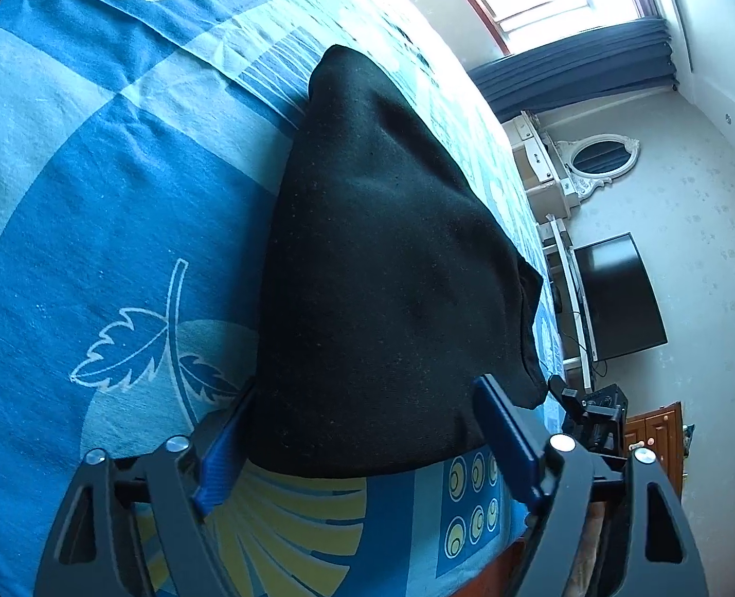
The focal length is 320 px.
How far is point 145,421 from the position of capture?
0.244 feet

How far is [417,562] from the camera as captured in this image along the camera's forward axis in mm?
147

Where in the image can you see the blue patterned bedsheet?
(89, 211)

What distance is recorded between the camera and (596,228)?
2.039 metres

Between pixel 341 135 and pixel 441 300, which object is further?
pixel 441 300

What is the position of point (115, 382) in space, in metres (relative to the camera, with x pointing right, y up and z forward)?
(-0.075, -0.025, 0.070)

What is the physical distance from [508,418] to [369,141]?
5.83 inches

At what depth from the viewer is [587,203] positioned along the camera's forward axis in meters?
2.156

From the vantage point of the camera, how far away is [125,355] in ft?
0.247

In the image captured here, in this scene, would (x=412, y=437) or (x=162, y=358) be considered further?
(x=412, y=437)

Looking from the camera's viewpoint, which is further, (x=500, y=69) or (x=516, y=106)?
(x=516, y=106)

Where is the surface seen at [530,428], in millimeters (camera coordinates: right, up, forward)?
(51, -41, 85)

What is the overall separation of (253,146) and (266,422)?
0.125 meters

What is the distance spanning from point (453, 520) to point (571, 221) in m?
2.747

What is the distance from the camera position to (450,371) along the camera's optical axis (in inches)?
5.99

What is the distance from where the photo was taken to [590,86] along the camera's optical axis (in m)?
2.004

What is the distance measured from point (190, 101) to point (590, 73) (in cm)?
350.5

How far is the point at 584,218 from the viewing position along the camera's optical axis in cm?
214.8
